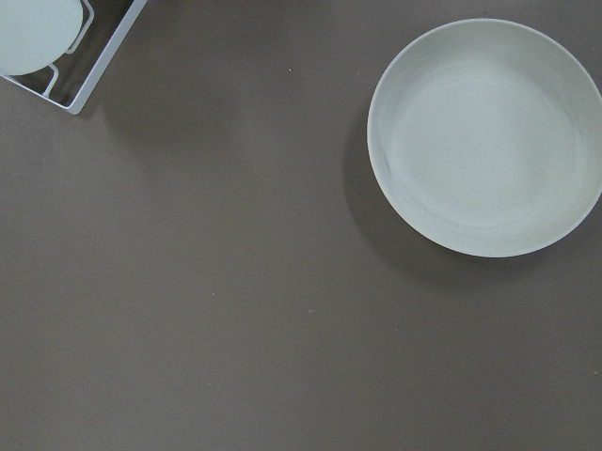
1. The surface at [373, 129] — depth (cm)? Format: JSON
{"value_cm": 36.4}
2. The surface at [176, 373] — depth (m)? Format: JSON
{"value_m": 0.355}
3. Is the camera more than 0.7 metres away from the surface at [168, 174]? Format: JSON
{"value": false}
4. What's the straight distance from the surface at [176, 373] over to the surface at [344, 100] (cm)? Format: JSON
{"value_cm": 27.0}
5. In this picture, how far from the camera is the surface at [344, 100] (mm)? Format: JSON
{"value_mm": 381}
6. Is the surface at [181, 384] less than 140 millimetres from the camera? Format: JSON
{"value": false}
